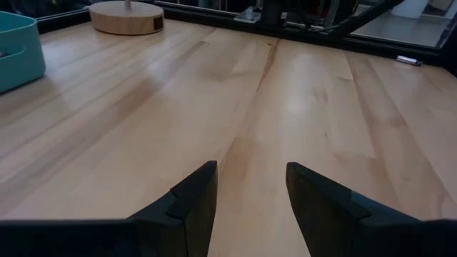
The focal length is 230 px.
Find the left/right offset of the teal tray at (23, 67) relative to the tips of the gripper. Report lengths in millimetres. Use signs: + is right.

-237

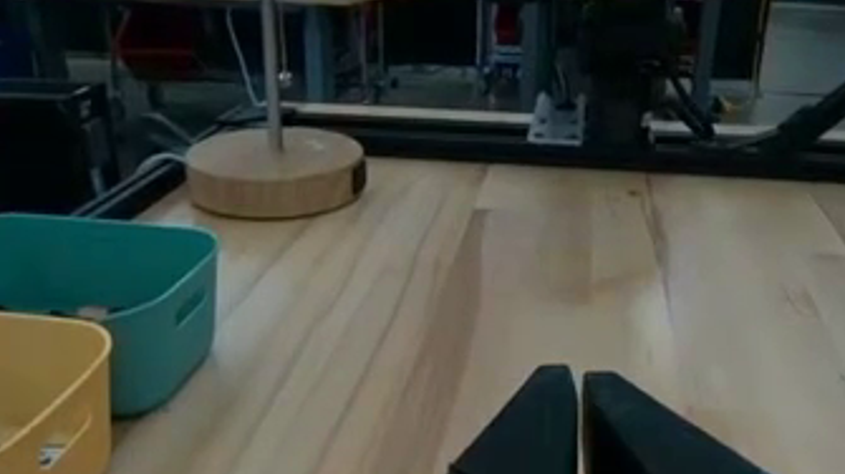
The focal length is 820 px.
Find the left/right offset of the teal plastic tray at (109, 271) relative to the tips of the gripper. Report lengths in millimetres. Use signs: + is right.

-226

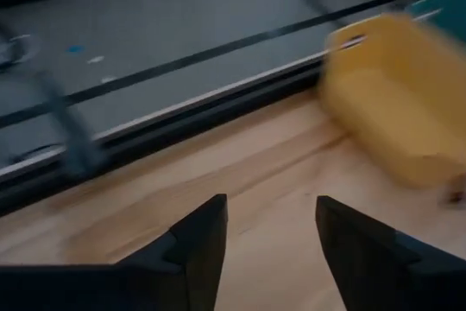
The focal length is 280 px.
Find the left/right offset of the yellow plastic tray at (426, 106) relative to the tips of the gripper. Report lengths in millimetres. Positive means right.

171

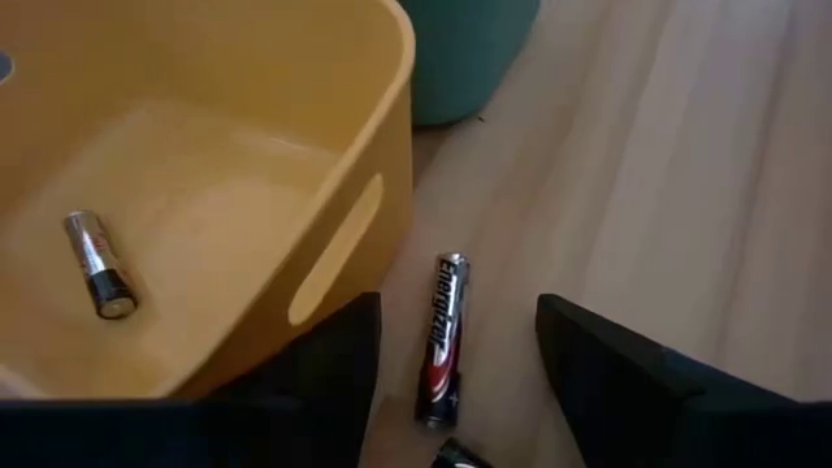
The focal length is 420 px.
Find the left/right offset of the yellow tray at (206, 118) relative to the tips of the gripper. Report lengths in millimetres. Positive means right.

-92

